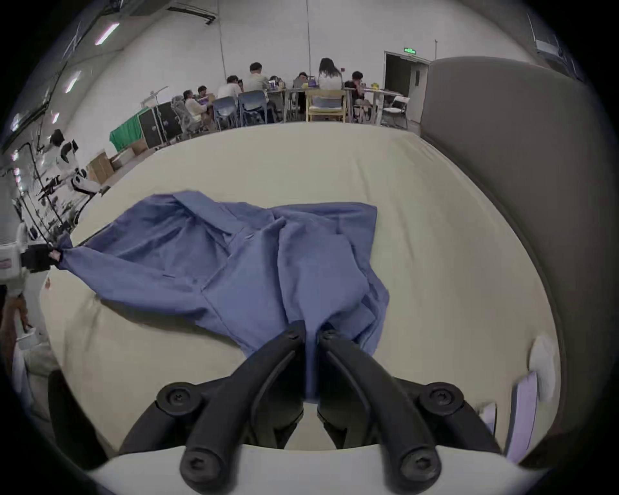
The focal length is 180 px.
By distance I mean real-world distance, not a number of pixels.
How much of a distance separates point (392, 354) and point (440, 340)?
2.74 inches

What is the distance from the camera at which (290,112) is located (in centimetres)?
314.5

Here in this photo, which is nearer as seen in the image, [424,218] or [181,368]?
[181,368]

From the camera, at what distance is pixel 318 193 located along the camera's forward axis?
37.7 centimetres

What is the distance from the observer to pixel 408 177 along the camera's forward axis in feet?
1.413

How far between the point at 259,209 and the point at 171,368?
281 millimetres

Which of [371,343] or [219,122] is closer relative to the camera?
[371,343]

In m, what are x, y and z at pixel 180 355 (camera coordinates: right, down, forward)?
(-0.163, 0.136, 0.167)

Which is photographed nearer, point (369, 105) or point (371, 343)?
point (371, 343)

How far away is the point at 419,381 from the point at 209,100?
478.5 cm

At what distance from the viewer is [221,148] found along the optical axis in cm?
70.1

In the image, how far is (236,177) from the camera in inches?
17.97

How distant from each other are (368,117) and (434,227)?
12.991ft

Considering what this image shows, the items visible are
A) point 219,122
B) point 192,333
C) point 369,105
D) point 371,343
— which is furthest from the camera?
point 219,122

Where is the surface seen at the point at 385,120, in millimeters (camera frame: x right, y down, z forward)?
(1797, -2996, 3411)

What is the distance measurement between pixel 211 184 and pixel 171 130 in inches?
220.71

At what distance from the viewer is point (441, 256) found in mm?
256

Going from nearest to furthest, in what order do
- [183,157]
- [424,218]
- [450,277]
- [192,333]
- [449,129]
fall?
[192,333] → [450,277] → [424,218] → [449,129] → [183,157]

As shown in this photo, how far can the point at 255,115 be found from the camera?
8.582 feet

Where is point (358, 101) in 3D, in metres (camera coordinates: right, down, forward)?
(0.859, -2.576, 2.483)

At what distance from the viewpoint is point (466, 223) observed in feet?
1.011

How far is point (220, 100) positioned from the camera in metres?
2.188

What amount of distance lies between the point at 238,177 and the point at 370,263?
408mm
